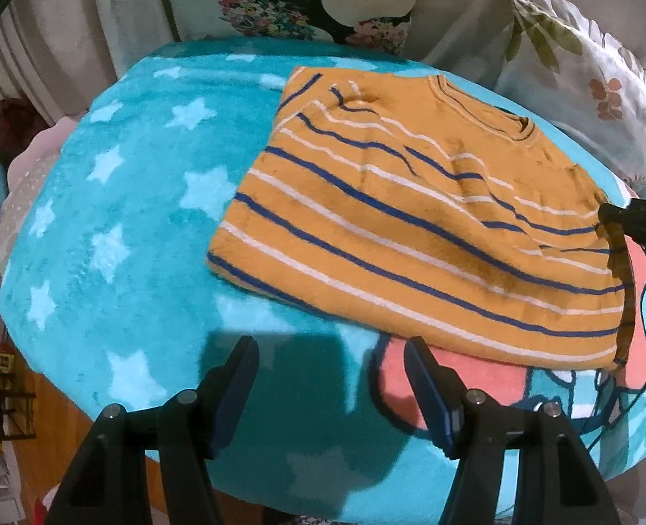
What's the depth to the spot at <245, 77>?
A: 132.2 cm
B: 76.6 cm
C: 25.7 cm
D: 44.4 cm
C
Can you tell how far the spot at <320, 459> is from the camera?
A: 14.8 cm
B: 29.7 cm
A
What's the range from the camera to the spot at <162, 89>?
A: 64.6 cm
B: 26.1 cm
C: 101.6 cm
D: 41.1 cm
B
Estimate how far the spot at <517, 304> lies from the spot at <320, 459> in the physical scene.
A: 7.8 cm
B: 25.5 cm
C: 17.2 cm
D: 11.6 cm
C
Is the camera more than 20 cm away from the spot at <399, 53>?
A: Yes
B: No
A
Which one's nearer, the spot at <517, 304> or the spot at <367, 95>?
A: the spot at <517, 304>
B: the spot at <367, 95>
A
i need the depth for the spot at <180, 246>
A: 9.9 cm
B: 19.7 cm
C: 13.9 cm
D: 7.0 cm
B
